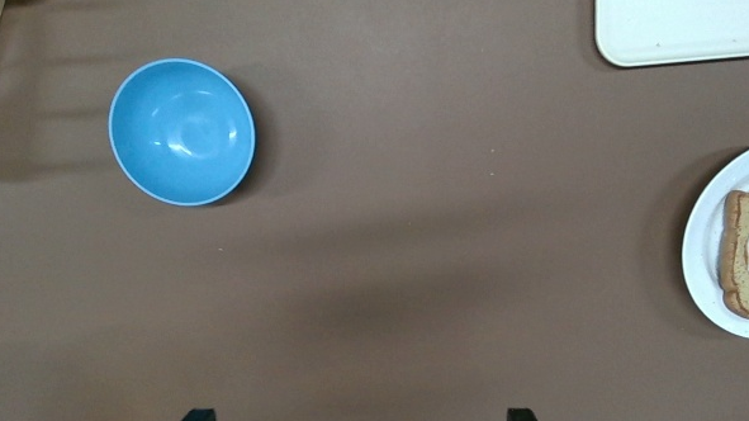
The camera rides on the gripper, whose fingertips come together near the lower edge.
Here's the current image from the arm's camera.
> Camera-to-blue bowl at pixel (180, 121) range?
about 49.2 cm
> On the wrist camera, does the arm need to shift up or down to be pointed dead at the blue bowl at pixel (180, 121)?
up
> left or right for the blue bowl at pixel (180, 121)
left
